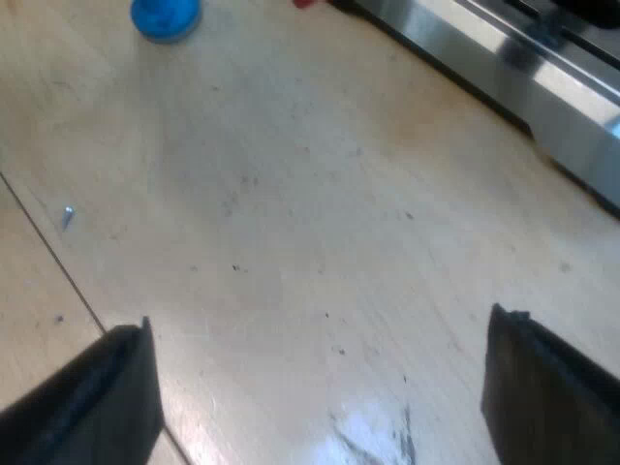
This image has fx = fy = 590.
What's the distance from my viewpoint to the espresso machine seen at (542, 97)? [mm]
296 mm
what depth is pixel (391, 54) at
[mm]
381 mm
Check which of pixel (511, 339) and pixel (294, 358) is farther from the camera.
pixel (294, 358)
What's the spatial distance between the espresso machine seen at (542, 97) and pixel (391, 54)? [mm]
118 mm
In this picture, how far from the camera is pixel (435, 323)? [mm]
310 mm
